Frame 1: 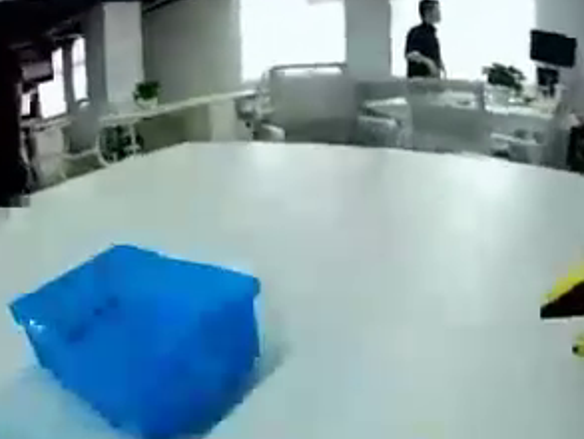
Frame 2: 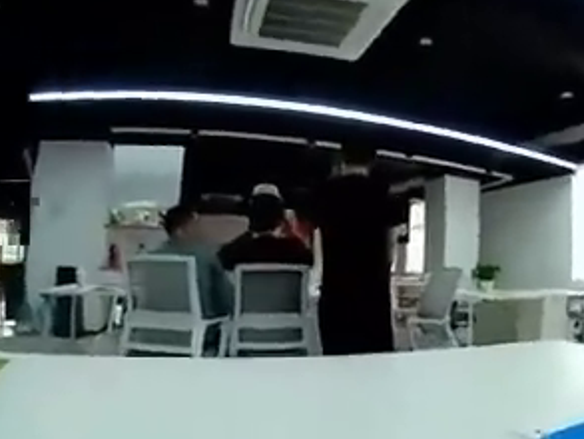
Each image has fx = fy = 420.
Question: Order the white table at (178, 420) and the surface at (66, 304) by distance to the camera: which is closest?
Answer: the white table at (178, 420)

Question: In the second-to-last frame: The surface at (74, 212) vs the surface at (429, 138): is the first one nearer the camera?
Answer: yes

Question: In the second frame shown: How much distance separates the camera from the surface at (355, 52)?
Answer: around 2.78m

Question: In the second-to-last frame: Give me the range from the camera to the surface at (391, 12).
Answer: around 4.31m

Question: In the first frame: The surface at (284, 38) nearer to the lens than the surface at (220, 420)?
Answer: no

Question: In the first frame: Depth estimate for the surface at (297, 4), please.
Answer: around 4.77m

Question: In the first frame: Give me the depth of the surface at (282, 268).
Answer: around 0.40m

